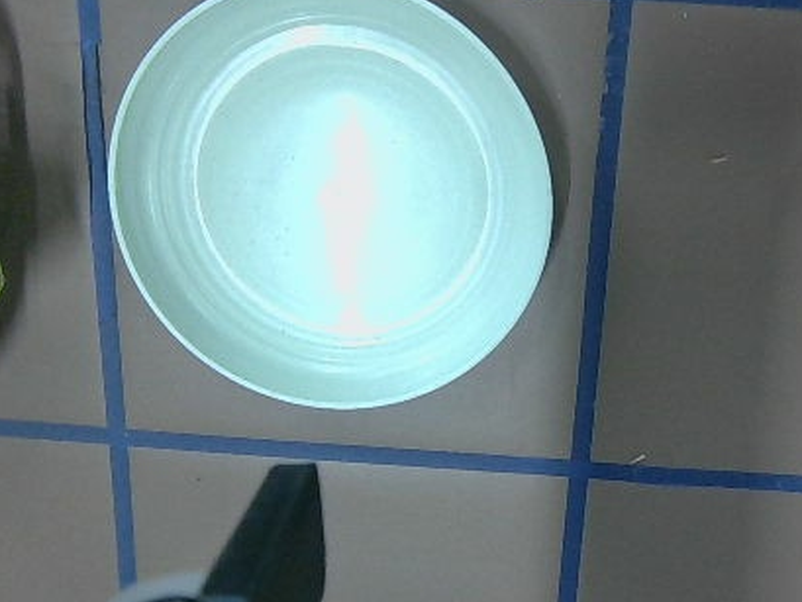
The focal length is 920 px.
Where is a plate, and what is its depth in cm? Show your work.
Pixel: (332, 195)
Edge pixels: (110, 190), (550, 190)
Apparent size = 550 - 110 = 440 px
Actual size ≈ 19.3 cm
Distance = focal length * actual size / apparent size = 920 * 19.3 / 440 = 40.4 cm
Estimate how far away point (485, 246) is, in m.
0.420
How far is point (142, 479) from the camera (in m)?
0.473
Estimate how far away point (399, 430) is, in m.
0.460
